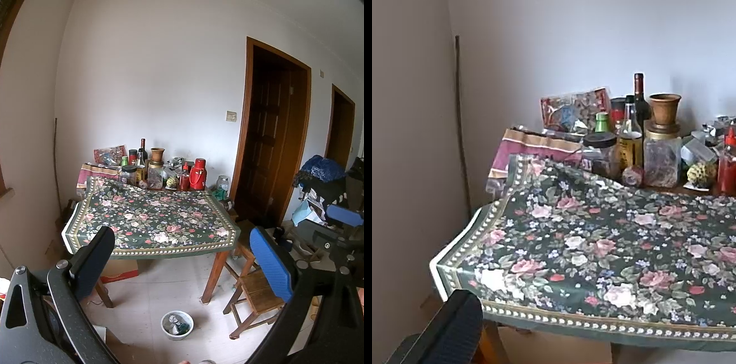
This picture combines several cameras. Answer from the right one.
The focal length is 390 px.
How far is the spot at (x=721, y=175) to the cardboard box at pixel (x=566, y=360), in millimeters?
That's roughly 793 mm.
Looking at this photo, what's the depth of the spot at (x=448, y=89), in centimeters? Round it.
Looks like 147 cm.
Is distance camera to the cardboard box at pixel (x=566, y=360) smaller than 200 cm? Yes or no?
Yes.
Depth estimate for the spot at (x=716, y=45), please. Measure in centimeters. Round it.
Estimated at 110 cm.
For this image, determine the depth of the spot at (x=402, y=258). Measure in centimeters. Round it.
About 128 cm.
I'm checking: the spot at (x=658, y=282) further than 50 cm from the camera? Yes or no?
Yes.
